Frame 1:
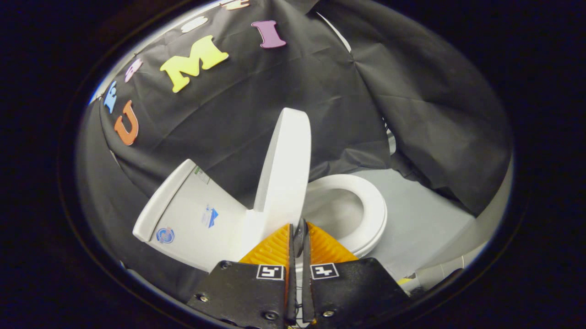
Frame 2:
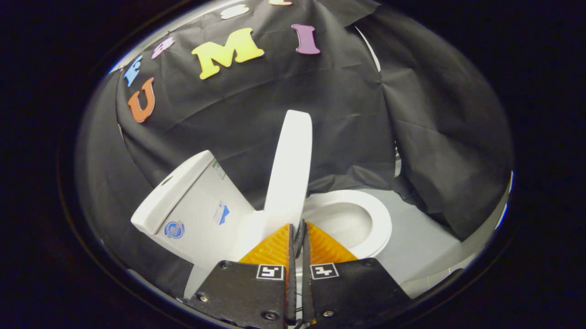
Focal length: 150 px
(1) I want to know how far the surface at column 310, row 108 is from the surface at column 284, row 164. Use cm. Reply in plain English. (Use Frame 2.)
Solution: The surface at column 310, row 108 and the surface at column 284, row 164 sit about 83.9 cm from each other.
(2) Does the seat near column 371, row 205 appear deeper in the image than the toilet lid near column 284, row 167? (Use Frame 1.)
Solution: Yes.
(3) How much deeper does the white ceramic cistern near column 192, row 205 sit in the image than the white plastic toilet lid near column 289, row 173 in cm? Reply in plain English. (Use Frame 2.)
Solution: Along the viewing axis, the white ceramic cistern near column 192, row 205 lies beyond the white plastic toilet lid near column 289, row 173 by 13.2 cm.
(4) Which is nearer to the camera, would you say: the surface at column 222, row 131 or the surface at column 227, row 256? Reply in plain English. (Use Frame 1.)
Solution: For the surface at column 222, row 131 versus the surface at column 227, row 256, closer to the camera is the surface at column 227, row 256.
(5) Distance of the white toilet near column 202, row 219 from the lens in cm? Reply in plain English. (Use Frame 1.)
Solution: The distance from the camera to the white toilet near column 202, row 219 comes out to 33.3 cm.
